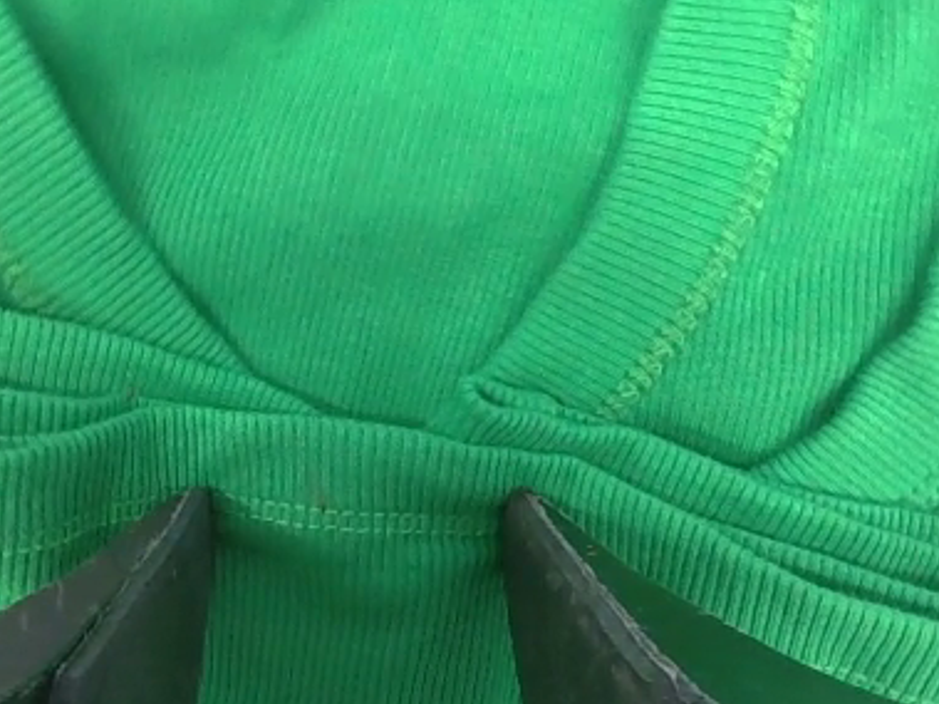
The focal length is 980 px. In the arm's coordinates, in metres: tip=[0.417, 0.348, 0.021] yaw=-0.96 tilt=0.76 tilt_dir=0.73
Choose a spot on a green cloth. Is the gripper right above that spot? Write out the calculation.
Green cloth: pixel (362, 164)
Spot straight below the gripper: (355, 519)
Gap right in the image ≈ 0.001 m
Gap up in the image ≈ 0.053 m
Image right, in the arm's axes = (cos(yaw), sin(yaw)) = (cos(-0.96), sin(-0.96)) = (0.574, -0.819)
Image up, in the arm's axes = (-sin(yaw), cos(yaw)) = (0.819, 0.574)
Move = gap right × image right + gap up × image up = 0.001 × (0.574, -0.819) + 0.053 × (0.819, 0.574) = (0.044, 0.030) m
New position = tip + move = (0.417, 0.348) + (0.044, 0.030) = (0.461, 0.378) m
Length of the move = √(0.044² + 0.030²) = 0.053 m
Lined up (within 0.02 m)? 0.053 ≥ 0.02, so no
